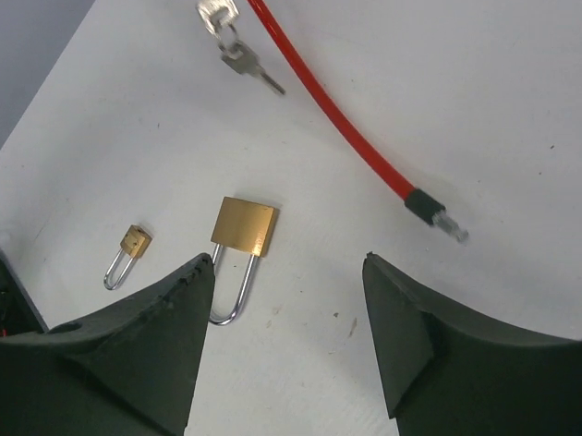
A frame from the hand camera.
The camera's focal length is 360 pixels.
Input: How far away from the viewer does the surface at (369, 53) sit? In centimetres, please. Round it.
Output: around 33 cm
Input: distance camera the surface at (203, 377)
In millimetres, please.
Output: around 320 mm
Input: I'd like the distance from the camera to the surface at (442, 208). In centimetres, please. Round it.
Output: around 27 cm
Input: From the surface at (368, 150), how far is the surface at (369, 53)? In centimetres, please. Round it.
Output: around 10 cm
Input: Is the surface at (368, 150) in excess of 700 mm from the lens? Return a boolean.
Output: false
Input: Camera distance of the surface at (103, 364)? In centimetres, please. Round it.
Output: around 6 cm
